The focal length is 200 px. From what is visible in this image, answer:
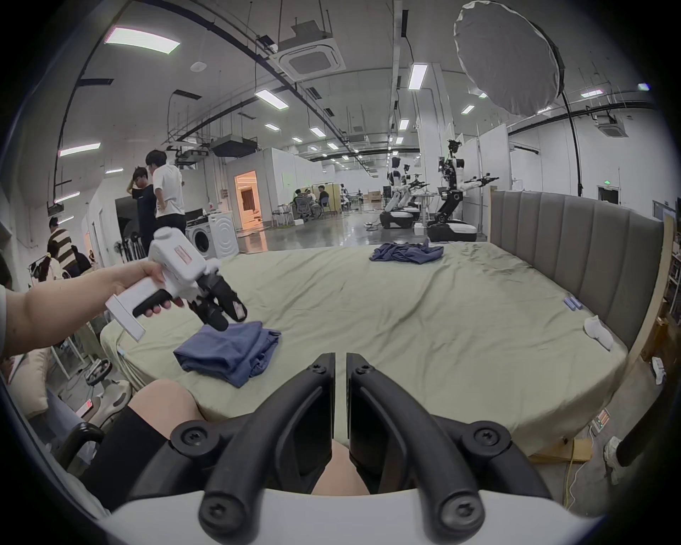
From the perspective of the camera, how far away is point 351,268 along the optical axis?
904 mm

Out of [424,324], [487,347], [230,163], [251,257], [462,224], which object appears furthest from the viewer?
[230,163]

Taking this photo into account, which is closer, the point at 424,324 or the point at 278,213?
the point at 424,324

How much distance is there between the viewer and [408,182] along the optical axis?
4545mm

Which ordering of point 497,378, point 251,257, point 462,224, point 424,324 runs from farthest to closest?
point 462,224 > point 251,257 > point 424,324 > point 497,378

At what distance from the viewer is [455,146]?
7.001 feet

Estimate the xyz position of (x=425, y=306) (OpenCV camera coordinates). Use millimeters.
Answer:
(245, 95, 547)

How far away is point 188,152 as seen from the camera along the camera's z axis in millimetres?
5068

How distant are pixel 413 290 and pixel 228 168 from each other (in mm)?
9058

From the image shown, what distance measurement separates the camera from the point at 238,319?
32.3 centimetres

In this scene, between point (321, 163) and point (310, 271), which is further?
point (321, 163)

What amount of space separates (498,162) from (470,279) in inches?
108.03

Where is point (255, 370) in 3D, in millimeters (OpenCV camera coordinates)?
(-176, 202, 365)

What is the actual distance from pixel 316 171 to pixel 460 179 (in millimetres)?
6708

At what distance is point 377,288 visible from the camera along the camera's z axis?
27.05 inches

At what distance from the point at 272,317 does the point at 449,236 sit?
256.3cm

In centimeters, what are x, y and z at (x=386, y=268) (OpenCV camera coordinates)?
(20.1, -1.8, 86.0)

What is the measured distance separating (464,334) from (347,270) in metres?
0.56

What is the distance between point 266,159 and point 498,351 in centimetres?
841.5

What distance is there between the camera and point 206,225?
8.406 ft

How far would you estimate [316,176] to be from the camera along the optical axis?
7654mm

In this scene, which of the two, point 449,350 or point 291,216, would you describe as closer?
point 449,350

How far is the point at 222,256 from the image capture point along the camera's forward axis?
9.393ft
